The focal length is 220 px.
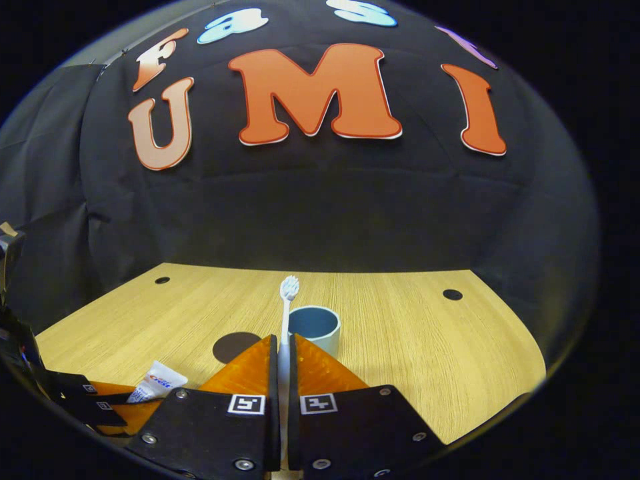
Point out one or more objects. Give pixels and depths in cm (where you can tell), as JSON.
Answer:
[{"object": "cup", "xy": [315, 328], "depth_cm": 27.0}, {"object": "toothbrush", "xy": [286, 313]}]

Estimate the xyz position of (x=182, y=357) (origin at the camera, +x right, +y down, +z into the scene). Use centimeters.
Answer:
(-20.4, 21.0, 23.3)

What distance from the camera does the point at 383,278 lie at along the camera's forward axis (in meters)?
0.520

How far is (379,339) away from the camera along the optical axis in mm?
308

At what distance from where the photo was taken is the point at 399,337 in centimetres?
30.7

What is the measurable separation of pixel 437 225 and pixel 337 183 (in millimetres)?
263

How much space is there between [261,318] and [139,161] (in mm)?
606

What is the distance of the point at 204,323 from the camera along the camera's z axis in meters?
0.328

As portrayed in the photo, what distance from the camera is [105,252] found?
410 millimetres

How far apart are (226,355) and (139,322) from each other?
225mm

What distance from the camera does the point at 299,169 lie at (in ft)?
1.395

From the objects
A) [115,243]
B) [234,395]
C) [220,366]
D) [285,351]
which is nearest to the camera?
[234,395]

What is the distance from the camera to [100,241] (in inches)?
15.35

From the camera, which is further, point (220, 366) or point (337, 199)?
point (337, 199)

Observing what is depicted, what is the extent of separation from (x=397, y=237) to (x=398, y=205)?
8.9 cm

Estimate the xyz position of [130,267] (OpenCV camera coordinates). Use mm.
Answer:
(-605, 97, 482)

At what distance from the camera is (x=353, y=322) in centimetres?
35.8

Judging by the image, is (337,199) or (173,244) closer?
(337,199)
